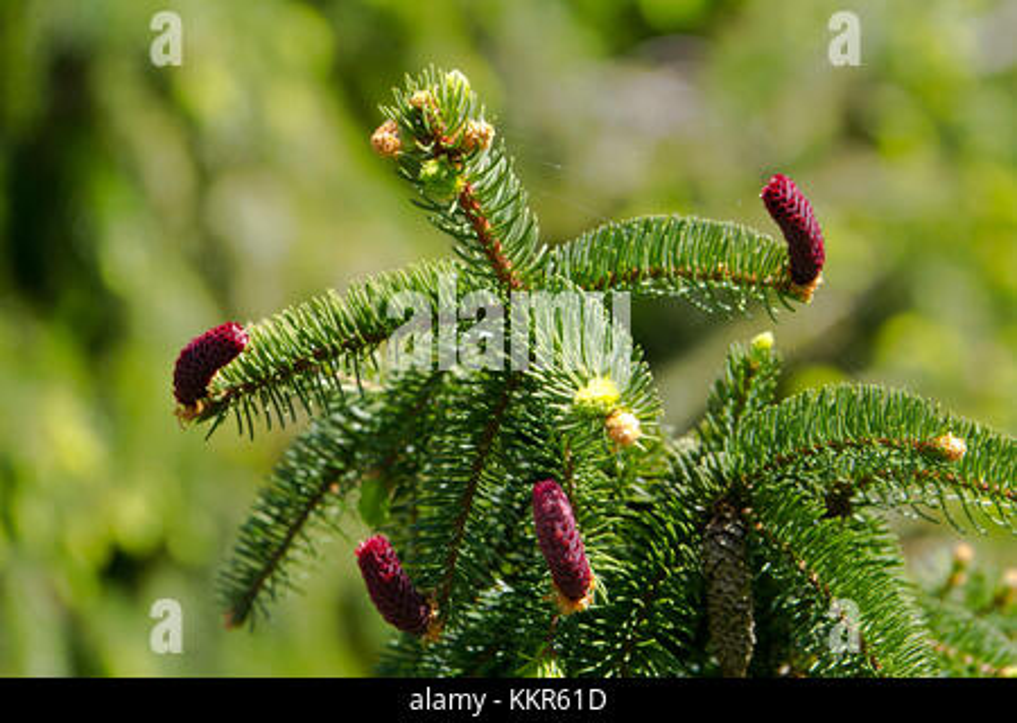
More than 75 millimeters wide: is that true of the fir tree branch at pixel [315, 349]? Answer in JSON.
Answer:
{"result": false}
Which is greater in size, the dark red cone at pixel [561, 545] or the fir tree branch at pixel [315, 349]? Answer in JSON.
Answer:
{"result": "fir tree branch"}
